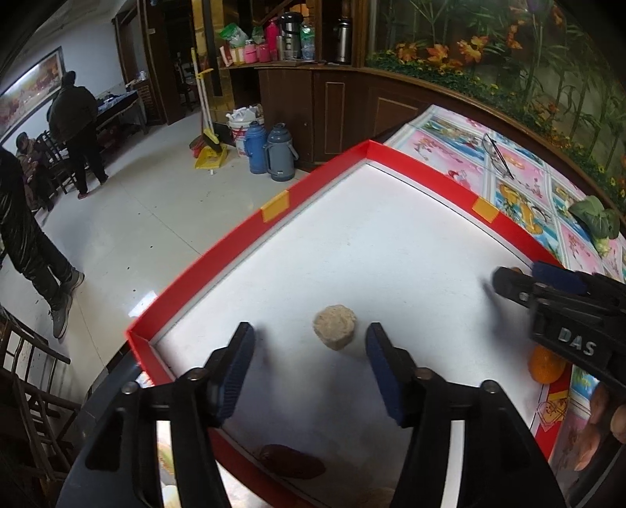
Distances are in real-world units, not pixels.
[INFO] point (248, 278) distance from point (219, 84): 198 cm
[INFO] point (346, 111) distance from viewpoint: 113 cm
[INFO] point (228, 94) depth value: 142 cm
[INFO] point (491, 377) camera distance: 11 cm
